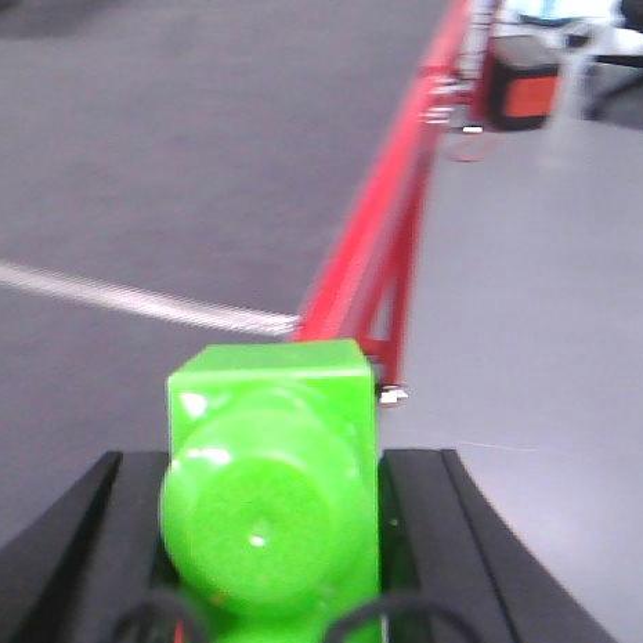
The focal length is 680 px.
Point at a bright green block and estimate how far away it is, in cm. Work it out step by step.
Pixel: (271, 480)
Opposite edges: (160, 504), (376, 501)
Apparent span = √((376 − 160)² + (504 − 501)²) = 216 px
True span ≈ 3.1 cm
Depth = focal length × true span ÷ apparent span = 680 × 3.1 ÷ 216 = 9.8 cm
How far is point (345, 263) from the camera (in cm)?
71.8
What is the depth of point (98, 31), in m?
1.29
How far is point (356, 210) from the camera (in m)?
0.79
